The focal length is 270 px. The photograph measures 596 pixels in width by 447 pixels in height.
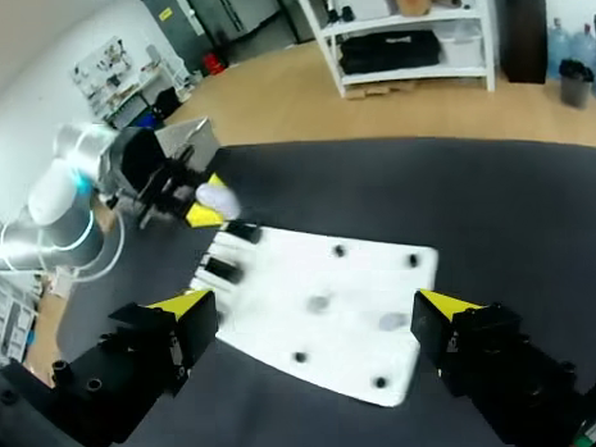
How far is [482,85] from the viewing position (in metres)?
1.37

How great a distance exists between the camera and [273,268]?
1.058ft

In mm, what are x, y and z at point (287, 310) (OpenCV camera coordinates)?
(-12, 94, 283)

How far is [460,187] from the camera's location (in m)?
0.28

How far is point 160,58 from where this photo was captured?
11.545ft

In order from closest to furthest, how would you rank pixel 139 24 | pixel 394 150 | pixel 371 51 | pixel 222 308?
pixel 222 308
pixel 394 150
pixel 371 51
pixel 139 24

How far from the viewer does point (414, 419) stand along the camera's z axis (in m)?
0.17

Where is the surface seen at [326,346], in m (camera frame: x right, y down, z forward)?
(0.025, 0.119, 0.243)

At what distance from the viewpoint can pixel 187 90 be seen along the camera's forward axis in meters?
4.04

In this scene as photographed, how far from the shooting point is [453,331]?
6.6 cm

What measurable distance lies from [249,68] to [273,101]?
1634 millimetres

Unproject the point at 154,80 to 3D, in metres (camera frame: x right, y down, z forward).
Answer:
(-2.409, -2.251, 3.526)

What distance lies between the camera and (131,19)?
111.50 inches

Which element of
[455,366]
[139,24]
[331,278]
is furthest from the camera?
[139,24]

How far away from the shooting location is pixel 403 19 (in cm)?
119.0

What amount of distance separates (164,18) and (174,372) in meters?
5.15

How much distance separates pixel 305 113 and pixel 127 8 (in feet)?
13.02

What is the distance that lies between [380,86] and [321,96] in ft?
1.70

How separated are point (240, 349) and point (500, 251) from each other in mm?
294

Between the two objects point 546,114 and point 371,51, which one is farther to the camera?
point 371,51

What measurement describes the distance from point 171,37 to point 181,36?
0.23m

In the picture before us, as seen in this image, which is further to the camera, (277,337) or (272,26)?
(272,26)

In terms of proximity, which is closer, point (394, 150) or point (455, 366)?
point (455, 366)
